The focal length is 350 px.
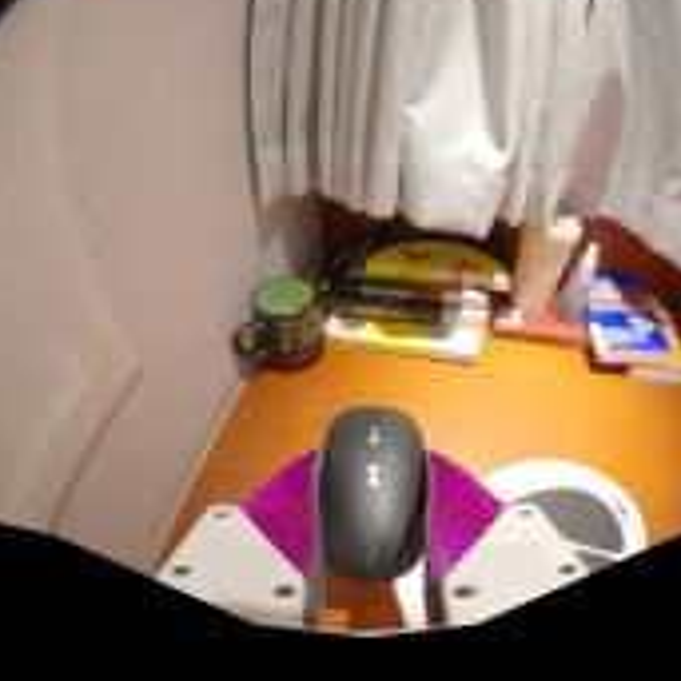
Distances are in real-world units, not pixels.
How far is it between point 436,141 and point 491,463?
342 mm

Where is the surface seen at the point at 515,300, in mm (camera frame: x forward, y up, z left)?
(491, 60, -271)

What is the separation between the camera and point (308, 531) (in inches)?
3.63

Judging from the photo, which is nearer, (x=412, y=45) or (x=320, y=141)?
(x=412, y=45)

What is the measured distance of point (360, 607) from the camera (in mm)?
246

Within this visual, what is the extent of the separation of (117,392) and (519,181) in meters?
0.430

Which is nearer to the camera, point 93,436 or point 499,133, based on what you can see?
point 93,436

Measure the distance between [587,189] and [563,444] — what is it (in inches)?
13.90

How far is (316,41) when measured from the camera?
0.289 metres

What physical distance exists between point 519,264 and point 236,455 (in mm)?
460

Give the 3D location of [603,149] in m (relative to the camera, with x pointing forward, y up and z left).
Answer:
(0.304, 0.249, -0.343)

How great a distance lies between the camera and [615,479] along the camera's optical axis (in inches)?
11.40

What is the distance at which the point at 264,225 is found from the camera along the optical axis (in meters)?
0.436

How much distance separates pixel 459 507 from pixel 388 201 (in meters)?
0.305

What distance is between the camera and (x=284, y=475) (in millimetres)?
127

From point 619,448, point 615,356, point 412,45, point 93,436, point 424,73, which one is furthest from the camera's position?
point 615,356

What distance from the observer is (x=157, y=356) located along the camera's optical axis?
11.18 inches

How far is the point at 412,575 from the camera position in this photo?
265mm

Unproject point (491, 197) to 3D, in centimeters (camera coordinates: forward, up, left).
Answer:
(29.7, 13.9, -14.6)

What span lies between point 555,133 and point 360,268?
32.8cm

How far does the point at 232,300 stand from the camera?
39.7 centimetres

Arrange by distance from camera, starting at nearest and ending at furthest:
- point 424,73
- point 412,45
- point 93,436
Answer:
point 93,436
point 412,45
point 424,73
